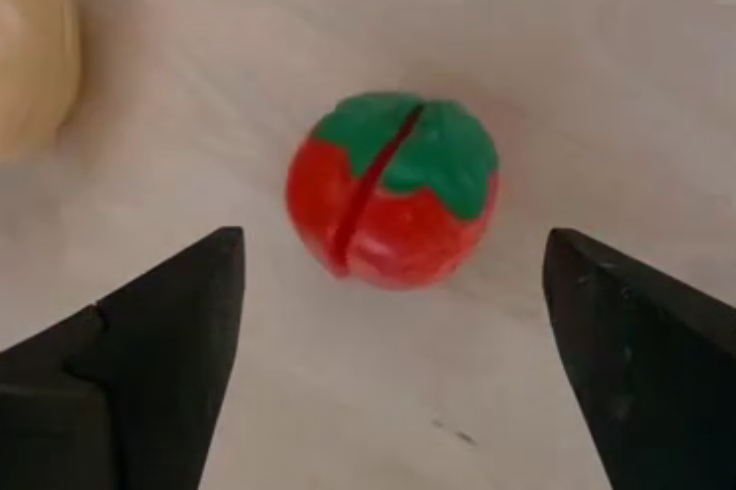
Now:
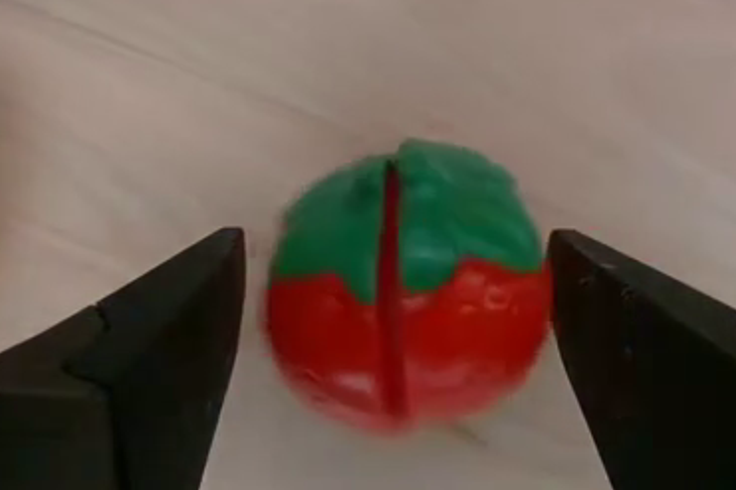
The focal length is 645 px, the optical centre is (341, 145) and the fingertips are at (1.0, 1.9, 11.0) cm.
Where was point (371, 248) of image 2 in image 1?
[375, 151]
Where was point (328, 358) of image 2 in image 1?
[318, 203]
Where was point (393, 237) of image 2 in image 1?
[392, 152]
